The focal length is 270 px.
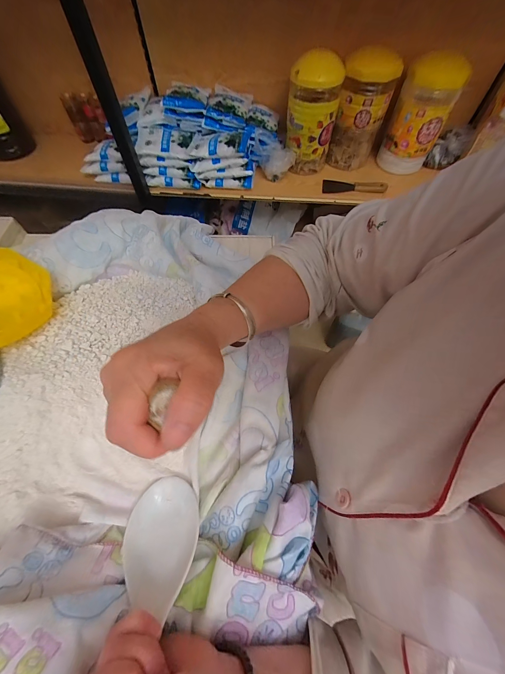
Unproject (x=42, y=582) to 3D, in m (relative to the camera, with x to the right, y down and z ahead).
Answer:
(-0.160, 0.187, 0.204)

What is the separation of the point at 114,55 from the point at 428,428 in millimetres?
1158

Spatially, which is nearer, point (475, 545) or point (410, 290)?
point (475, 545)

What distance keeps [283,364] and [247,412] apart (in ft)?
0.24

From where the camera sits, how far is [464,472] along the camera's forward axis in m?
0.15

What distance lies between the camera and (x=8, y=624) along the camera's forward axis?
0.17 meters

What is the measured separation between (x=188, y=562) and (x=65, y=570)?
9.7 centimetres

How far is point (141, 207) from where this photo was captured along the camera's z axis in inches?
33.04

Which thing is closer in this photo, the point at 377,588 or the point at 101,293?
the point at 377,588

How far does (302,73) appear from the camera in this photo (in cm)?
63.1

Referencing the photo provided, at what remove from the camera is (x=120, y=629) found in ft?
0.59

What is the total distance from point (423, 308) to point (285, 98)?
3.173 feet

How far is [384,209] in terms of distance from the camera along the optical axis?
25.0 centimetres

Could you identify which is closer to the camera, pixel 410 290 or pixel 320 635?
pixel 410 290

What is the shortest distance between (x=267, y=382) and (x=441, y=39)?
0.92 m

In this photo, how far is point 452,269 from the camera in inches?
7.06

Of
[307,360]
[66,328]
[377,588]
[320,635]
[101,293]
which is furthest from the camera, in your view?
[307,360]

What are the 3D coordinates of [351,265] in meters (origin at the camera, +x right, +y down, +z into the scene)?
(0.100, -0.072, 0.270)

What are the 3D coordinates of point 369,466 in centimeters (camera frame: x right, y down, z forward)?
(9.2, 10.2, 21.2)

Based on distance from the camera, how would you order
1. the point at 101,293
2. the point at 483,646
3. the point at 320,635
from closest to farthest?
1. the point at 483,646
2. the point at 320,635
3. the point at 101,293

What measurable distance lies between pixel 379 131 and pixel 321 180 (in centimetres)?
18.7

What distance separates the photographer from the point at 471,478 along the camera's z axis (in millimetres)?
152

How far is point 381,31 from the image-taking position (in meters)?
0.53
